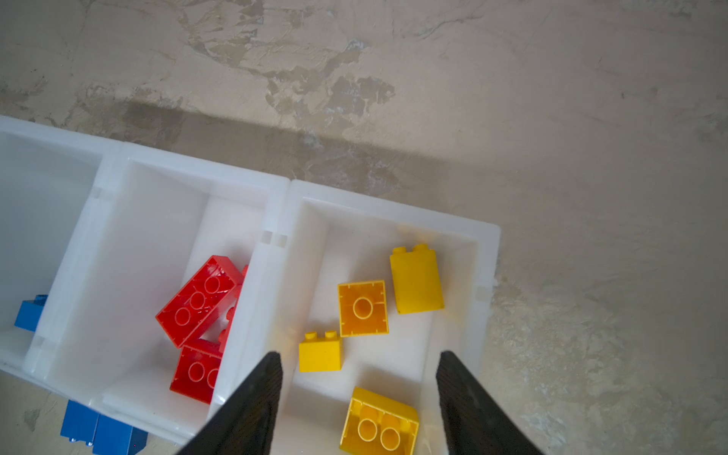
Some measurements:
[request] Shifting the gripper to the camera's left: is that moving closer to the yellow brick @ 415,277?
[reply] no
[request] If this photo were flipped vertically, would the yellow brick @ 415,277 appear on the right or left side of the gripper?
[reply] right
